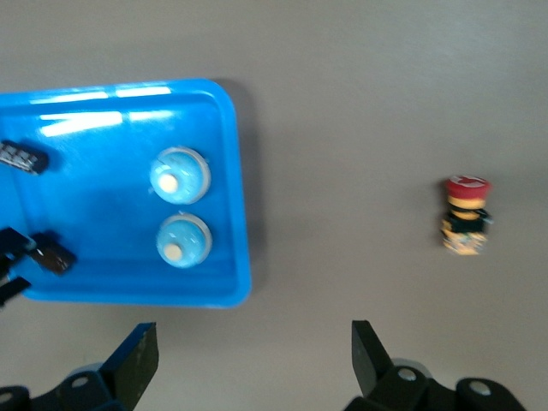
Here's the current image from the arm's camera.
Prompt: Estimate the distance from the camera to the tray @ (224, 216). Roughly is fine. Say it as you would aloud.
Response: three hundred ninety-seven millimetres

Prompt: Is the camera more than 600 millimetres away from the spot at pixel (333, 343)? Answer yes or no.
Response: no

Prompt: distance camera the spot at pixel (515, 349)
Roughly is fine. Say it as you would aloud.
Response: four hundred five millimetres

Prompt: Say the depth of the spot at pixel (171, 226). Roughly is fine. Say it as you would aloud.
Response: three hundred eighty-two millimetres

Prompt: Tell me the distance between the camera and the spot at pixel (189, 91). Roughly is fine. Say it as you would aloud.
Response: three hundred twenty-five millimetres

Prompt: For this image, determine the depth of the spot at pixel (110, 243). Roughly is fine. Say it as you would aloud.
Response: four hundred thirty-three millimetres

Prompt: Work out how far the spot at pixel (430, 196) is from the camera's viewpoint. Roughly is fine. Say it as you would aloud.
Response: three hundred fifty-nine millimetres

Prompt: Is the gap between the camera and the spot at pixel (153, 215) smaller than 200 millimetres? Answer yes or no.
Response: no

